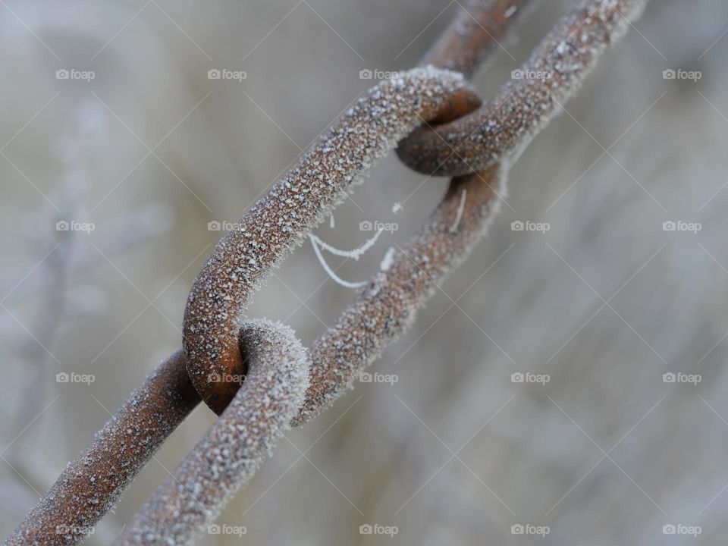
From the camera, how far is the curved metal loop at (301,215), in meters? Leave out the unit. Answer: 0.104
